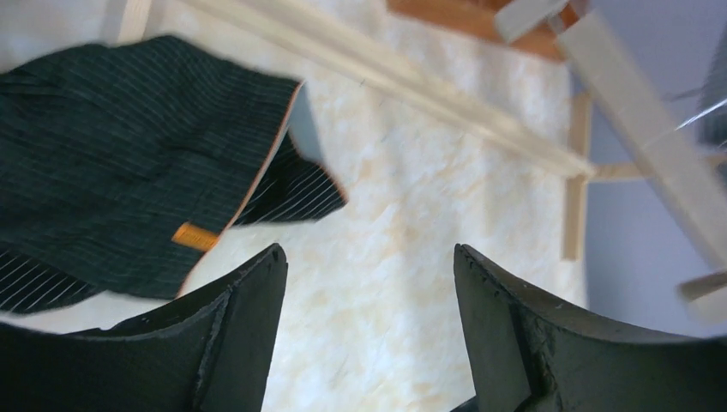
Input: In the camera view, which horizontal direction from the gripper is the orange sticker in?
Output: left
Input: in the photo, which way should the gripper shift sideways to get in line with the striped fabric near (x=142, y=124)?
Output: left
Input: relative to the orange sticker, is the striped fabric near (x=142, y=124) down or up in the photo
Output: up
